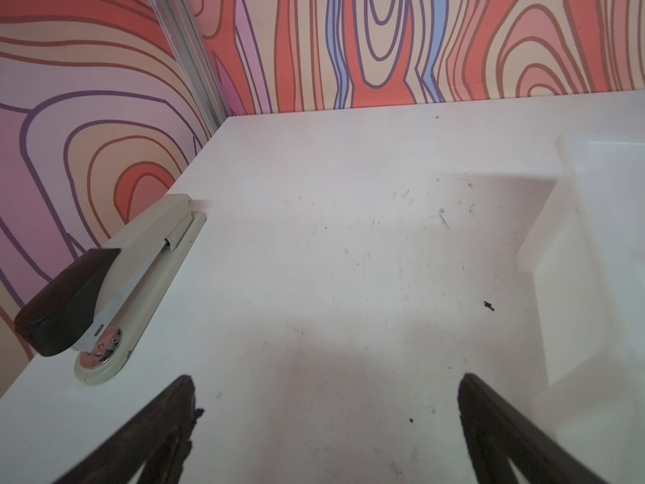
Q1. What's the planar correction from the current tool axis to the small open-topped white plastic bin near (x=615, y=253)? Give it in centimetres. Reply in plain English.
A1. Adjust 11.5cm right and 3.5cm up.

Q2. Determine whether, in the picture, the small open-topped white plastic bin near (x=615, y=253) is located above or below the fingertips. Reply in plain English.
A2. In the picture, the small open-topped white plastic bin near (x=615, y=253) is above the fingertips.

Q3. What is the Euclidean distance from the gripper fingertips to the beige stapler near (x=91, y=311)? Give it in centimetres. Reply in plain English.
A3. Roughly 17.1cm.

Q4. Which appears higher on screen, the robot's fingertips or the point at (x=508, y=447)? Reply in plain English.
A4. The robot's fingertips are higher in the picture.

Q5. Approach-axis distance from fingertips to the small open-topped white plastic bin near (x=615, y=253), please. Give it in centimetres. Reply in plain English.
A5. 3.0cm from the fingertips.

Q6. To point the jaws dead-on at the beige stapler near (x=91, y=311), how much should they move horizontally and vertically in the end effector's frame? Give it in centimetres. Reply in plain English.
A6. Move the gripper 15.0cm left and 3.1cm down.

